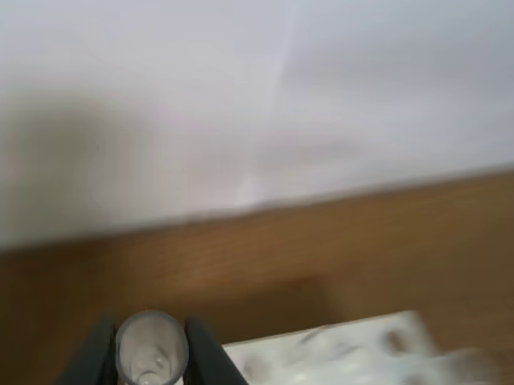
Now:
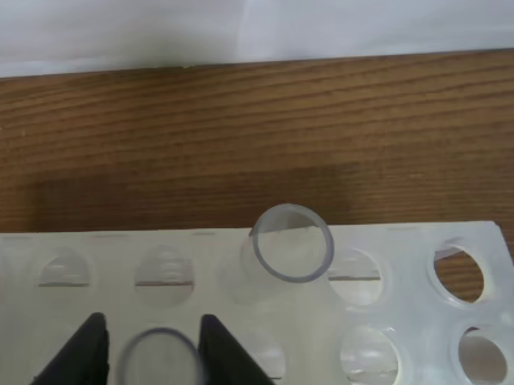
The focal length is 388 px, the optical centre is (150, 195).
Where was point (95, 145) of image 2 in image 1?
[152, 278]
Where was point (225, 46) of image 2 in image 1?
[229, 198]
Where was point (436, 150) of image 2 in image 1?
[376, 253]
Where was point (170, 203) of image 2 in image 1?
[215, 314]
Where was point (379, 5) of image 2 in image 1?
[322, 169]
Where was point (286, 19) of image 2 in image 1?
[268, 181]
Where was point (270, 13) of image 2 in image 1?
[258, 180]
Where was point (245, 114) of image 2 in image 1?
[251, 243]
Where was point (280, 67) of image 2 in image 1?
[265, 206]
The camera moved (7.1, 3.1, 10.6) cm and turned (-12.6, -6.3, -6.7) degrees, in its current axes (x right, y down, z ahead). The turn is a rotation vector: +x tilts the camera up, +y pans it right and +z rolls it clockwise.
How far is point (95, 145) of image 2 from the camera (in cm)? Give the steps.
In image 1: (152, 278)
Lens distortion: small
With the camera's turn undone = (152, 278) rotated by (12.6, 6.3, 6.7) degrees = (190, 194)
Shift in x = 190 - 95 = 95 px
Pixels from centre = 190 - 150 = 40 px
Depth = (focal length * move right - pixels from centre * move ahead) / shift = (388 * 7.1 - 40 * 10.6) / 95 = (2754.8 - 424) / 95 = 2330.8 / 95 = 24.5 cm
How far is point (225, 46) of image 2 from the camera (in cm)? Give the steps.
In image 1: (229, 198)
Lens distortion: small
With the camera's turn undone = (229, 198) rotated by (12.6, 6.3, 6.7) degrees = (281, 123)
Shift in y = 123 - 46 = 77 px
Pixels from centre = 123 - 195 = -72 px
Depth = (focal length * move down - pixels from centre * move ahead) / shift = (388 * 3.1 - (-72) * 10.6) / 77 = (1202.8 - (-763.2)) / 77 = 1966 / 77 = 25.5 cm
